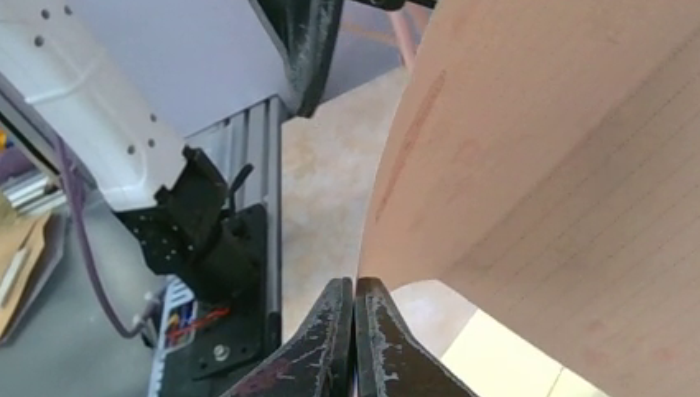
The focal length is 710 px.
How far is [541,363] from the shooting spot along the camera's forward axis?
472 millimetres

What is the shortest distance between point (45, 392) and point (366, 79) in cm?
48.1

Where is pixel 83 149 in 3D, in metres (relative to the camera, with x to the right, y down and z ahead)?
(-0.198, -0.037, 0.535)

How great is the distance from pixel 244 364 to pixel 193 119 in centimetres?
42.0

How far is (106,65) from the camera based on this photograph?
52.4 centimetres

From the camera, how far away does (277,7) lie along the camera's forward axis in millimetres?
219

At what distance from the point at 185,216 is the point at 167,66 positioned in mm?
353

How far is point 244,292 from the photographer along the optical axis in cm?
65.8

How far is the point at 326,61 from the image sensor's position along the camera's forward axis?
0.590 ft

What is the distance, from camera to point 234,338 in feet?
2.043

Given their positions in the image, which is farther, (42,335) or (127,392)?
(42,335)

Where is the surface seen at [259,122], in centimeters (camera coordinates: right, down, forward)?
(-11.1, -9.4, 88.5)

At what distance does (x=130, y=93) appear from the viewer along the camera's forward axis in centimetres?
54.4

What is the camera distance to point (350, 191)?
2.306 feet

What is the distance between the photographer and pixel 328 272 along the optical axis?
63.8 centimetres

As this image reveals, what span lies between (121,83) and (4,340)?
1.382 ft

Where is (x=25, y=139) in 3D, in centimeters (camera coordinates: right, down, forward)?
(-41.2, -7.6, 91.8)

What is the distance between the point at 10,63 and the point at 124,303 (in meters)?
0.330

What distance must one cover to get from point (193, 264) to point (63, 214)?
1.325 feet
